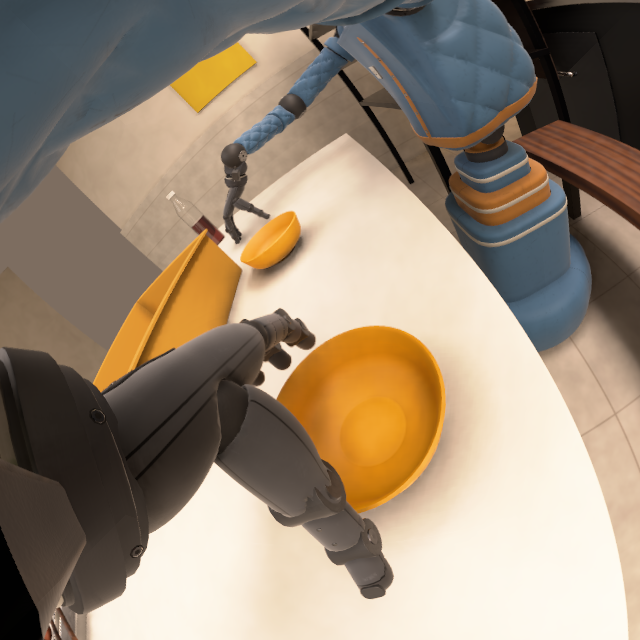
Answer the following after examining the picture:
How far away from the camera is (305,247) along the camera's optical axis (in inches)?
20.03

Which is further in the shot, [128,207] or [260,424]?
[128,207]

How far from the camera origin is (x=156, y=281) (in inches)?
25.52

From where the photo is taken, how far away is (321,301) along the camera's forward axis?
1.222 feet

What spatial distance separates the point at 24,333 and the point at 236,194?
5.49 metres

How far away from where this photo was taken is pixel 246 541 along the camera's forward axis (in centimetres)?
21.0

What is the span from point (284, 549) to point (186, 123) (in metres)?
2.96

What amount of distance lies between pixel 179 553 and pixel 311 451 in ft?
1.07

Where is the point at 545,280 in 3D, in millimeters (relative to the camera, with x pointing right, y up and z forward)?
(699, 122, 696)

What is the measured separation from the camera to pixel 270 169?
2374 mm

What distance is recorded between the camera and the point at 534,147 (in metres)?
0.70

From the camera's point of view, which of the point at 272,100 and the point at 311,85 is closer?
the point at 311,85

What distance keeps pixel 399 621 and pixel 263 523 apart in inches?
5.90

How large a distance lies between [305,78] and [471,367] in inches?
36.00

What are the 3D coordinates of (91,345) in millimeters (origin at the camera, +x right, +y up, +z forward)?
(-4432, -495, 4345)

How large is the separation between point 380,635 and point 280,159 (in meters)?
2.79

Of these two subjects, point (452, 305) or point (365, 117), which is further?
point (365, 117)

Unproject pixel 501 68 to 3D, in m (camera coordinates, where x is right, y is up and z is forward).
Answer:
(0.338, 0.468, 0.311)

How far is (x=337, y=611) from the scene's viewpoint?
12.9cm

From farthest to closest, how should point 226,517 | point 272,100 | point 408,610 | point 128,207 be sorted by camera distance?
point 128,207
point 272,100
point 226,517
point 408,610

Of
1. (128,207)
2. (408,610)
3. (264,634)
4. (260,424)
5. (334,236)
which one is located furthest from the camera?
(128,207)

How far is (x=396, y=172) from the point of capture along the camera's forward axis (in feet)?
7.63

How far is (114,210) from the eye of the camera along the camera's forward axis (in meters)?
2.50
